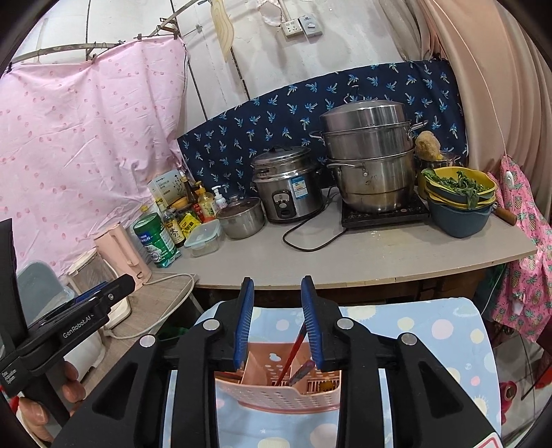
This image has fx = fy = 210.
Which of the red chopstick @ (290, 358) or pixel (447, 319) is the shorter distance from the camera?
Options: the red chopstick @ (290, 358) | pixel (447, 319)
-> the red chopstick @ (290, 358)
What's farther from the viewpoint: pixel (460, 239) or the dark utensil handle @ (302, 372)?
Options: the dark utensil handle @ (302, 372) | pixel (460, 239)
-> pixel (460, 239)
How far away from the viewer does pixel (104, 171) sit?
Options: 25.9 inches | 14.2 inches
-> 25.9 inches
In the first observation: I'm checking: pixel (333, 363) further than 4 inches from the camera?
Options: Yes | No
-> No
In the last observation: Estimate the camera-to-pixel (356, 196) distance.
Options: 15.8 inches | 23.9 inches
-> 23.9 inches
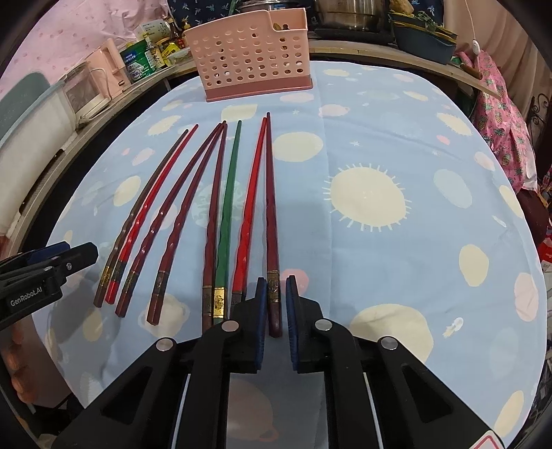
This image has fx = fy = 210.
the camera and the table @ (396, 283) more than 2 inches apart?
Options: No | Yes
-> Yes
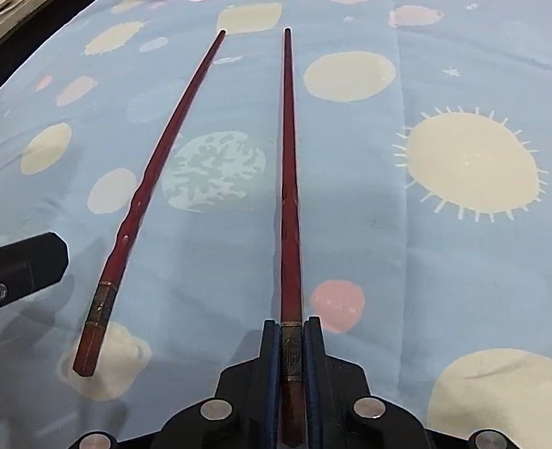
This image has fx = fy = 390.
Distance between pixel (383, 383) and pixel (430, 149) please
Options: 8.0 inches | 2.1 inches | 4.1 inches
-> 4.1 inches
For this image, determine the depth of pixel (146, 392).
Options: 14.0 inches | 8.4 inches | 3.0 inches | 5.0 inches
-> 5.0 inches
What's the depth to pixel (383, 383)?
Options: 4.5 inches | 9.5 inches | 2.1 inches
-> 4.5 inches
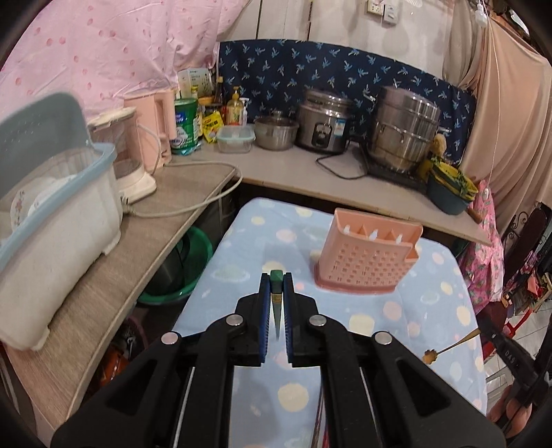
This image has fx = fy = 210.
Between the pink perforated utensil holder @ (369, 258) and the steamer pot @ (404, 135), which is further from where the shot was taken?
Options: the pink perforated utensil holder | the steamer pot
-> the steamer pot
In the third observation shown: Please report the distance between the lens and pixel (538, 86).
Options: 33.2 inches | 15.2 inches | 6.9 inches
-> 6.9 inches
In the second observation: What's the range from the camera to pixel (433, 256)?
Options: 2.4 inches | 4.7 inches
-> 4.7 inches
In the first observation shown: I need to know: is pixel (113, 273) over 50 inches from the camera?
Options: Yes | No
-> No
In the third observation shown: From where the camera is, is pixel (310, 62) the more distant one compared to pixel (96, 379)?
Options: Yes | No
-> Yes
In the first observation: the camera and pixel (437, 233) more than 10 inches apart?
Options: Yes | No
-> Yes
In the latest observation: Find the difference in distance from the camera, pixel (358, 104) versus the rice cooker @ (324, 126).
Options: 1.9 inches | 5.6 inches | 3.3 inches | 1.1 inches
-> 5.6 inches
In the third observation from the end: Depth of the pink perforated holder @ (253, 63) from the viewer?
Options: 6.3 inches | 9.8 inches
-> 9.8 inches
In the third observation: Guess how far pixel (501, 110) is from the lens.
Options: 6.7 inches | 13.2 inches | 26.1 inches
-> 6.7 inches
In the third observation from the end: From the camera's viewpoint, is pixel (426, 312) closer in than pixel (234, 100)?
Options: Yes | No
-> Yes
